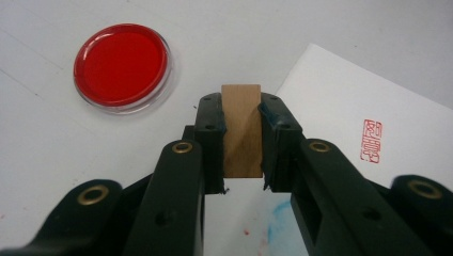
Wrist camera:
- camera frame: the location of the small wooden block at column 240, row 95 relative to the round red ink dish at column 123, row 59, as left/right, up/down, forward/back distances?
- right 91 mm; down 42 mm; back 88 mm
- Is the round red ink dish at column 123, row 59 narrow enough for the jaws at an opening of 50 mm? (yes/no)
- no
